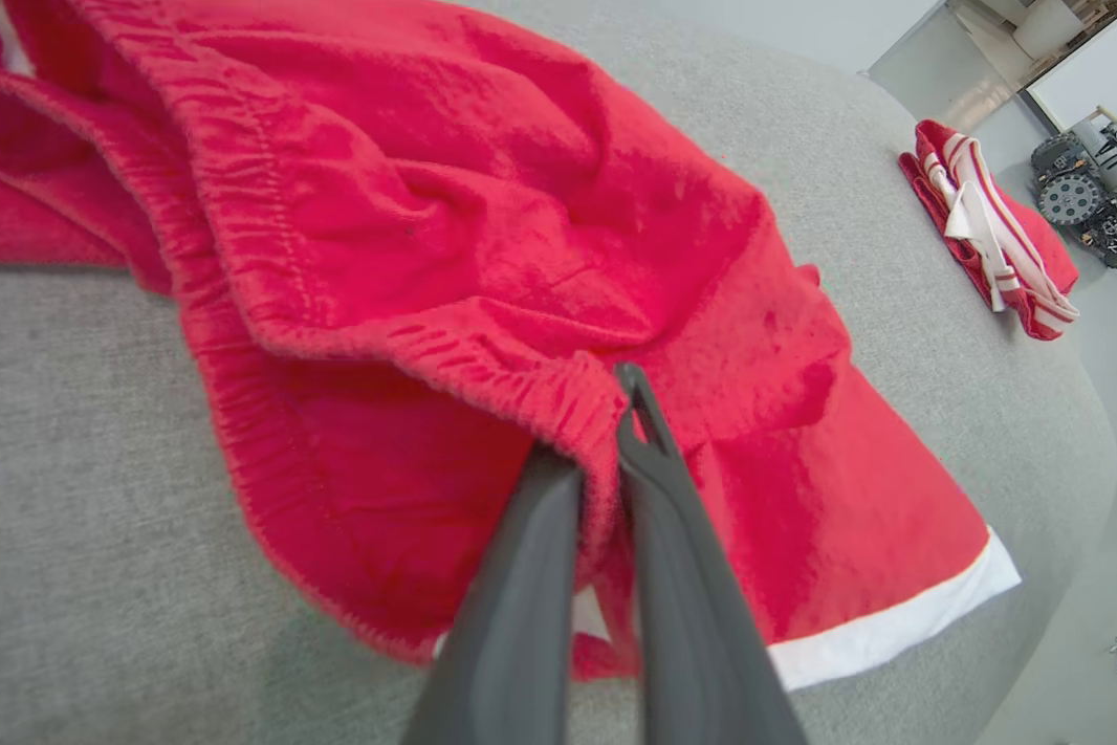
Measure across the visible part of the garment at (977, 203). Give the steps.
True span ≈ 19.3 cm
Edges: (920, 122), (1065, 329)
Span in the image = sqrt((1065 - 920)^2 + (329 - 122)^2) = 253 px
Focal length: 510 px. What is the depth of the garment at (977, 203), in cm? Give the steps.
Distance = focal length * true span / span in the image = 510 * 19.3 / 253 = 38.9 cm
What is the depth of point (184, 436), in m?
0.117
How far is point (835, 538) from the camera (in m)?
0.159
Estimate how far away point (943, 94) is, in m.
2.352
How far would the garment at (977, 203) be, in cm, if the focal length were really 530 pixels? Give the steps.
Distance = focal length * true span / span in the image = 530 * 19.3 / 253 = 40.4 cm
